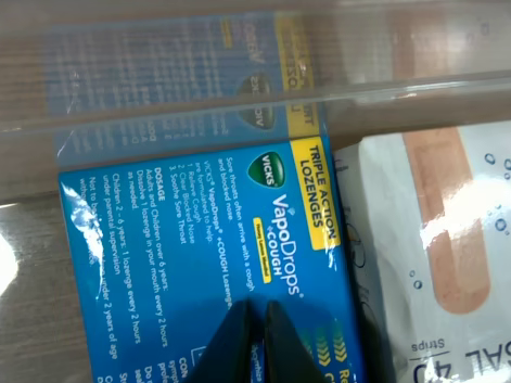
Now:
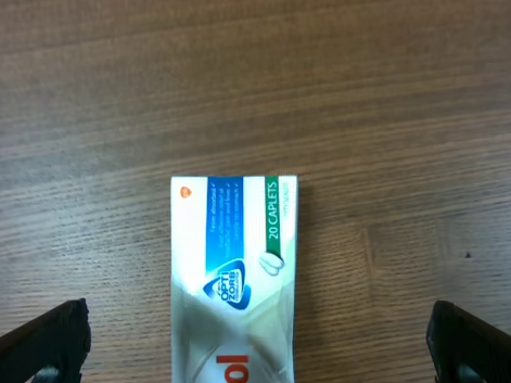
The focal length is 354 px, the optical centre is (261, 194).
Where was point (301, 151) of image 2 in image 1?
out of view
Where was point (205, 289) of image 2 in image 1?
out of view
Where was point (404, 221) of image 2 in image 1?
out of view
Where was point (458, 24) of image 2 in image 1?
out of view
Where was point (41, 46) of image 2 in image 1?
out of view
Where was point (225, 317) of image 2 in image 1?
out of view
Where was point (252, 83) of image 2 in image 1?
out of view
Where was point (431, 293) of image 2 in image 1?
out of view
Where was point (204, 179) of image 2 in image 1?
out of view
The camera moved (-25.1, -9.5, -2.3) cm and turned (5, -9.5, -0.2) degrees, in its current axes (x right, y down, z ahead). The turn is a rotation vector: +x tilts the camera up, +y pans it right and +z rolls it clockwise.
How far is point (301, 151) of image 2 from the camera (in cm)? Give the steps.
In image 1: out of view, so can't triangulate
Estimated depth ~ 17.1 cm
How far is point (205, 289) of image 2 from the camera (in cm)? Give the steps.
In image 1: out of view, so can't triangulate
Estimated depth ~ 13.0 cm
